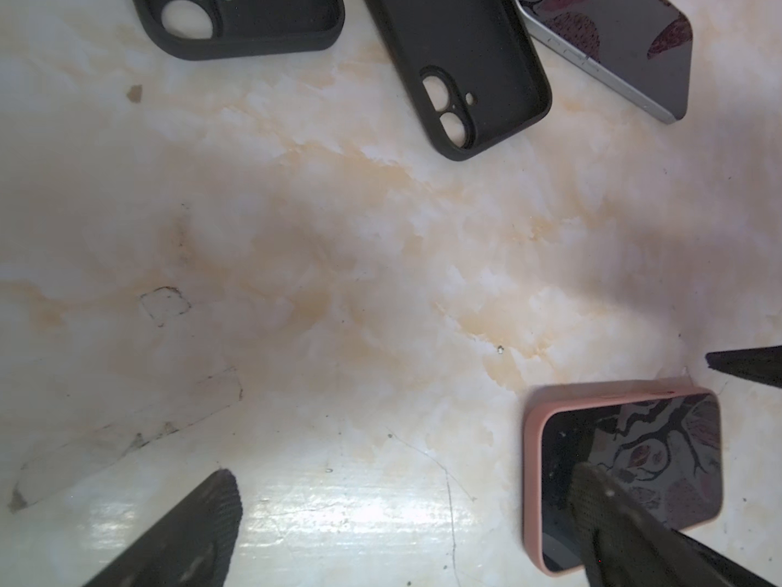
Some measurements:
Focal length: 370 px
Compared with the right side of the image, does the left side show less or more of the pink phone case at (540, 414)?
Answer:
less
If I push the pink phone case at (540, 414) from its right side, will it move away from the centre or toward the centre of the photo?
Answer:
toward the centre
